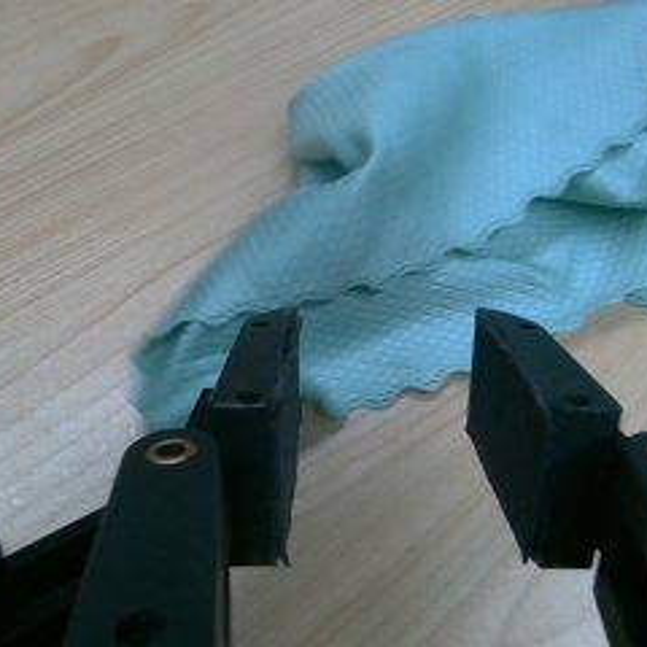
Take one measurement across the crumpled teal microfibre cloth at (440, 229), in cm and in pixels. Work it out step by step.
True size: about 9.2 cm
Opposite edges: (400, 36), (469, 369)
Apparent size = sqrt((469 - 400)^2 + (369 - 36)^2) = 340 px
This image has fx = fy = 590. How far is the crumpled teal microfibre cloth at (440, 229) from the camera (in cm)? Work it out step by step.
Depth = focal length * true size / apparent size = 590 * 9.2 / 340 = 16.0 cm
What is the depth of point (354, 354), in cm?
15.5
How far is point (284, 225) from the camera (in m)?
0.144
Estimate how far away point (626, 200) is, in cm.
16.4
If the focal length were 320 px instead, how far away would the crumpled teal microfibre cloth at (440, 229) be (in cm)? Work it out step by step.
Depth = focal length * true size / apparent size = 320 * 9.2 / 340 = 8.7 cm
